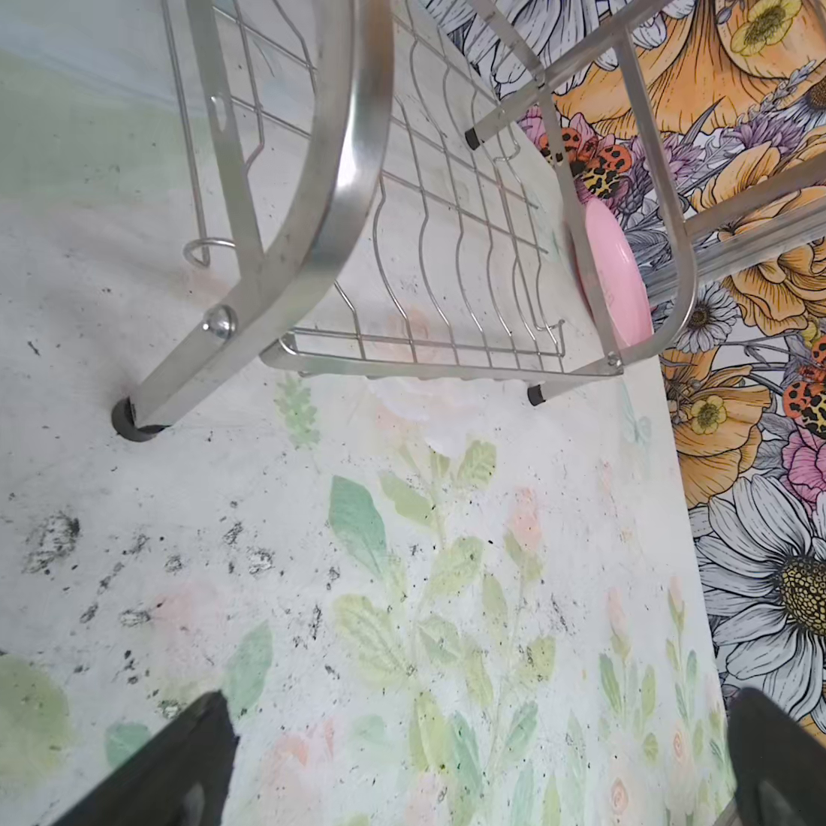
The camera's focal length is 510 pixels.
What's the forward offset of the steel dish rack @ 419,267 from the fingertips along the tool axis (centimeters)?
Roughly 30.4 cm ahead of the tips.
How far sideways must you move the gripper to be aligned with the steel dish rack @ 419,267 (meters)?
Approximately 0.041 m to the left.
